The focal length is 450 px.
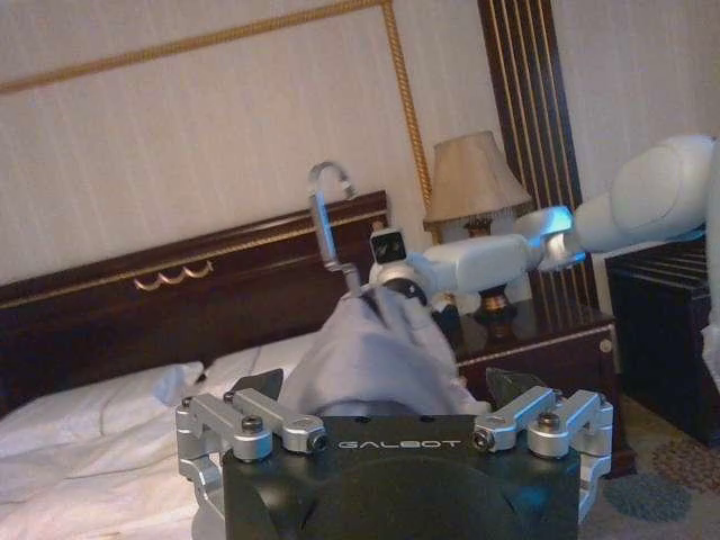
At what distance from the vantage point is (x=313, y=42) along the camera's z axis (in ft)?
5.953

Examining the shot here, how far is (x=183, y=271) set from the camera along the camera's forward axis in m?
1.837

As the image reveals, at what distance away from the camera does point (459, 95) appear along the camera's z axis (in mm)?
1869

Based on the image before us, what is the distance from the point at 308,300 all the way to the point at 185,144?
843 millimetres

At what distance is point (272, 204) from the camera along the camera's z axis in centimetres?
191.3

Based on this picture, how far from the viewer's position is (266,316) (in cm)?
189.3

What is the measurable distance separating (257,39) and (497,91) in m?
1.024

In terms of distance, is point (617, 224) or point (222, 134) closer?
point (617, 224)

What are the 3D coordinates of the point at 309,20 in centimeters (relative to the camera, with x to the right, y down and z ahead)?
(-21.2, -104.3, 180.0)

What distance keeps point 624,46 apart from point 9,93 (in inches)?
101.97

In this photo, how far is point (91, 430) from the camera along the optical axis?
147.7 cm

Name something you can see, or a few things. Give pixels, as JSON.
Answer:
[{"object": "shirt", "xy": [377, 354]}]

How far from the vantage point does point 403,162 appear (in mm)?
1898

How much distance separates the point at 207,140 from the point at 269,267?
600 mm

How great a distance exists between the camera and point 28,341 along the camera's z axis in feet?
6.016

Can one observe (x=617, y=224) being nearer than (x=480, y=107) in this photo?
Yes

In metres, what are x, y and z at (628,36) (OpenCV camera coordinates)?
(1.146, -1.028, 1.886)
